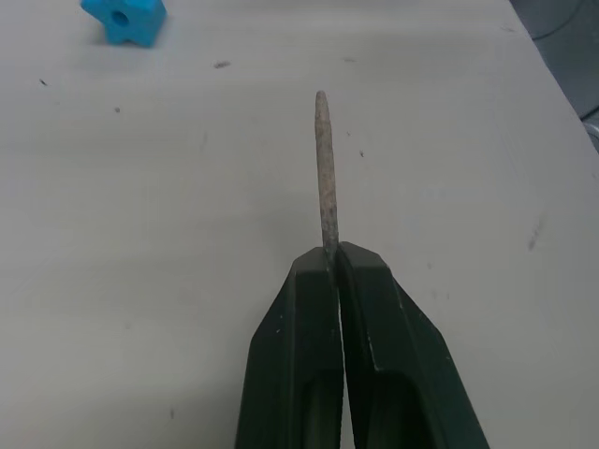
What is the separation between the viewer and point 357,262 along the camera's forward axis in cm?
7.8

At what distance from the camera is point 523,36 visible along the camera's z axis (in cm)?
24.2

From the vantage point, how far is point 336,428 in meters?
0.062

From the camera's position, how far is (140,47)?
0.212 meters

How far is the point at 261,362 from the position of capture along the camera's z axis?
0.203ft

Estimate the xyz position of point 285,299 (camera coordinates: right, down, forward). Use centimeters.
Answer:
(-0.3, 1.5, 7.1)

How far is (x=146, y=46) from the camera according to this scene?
212 mm

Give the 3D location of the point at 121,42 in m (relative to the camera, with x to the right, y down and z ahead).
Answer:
(-0.103, -0.106, 0.211)

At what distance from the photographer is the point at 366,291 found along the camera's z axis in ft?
0.231

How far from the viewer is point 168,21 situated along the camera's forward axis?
0.223 meters

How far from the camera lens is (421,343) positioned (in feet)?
0.207

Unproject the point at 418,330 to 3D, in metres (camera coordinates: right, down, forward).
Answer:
(0.021, 0.019, 0.065)
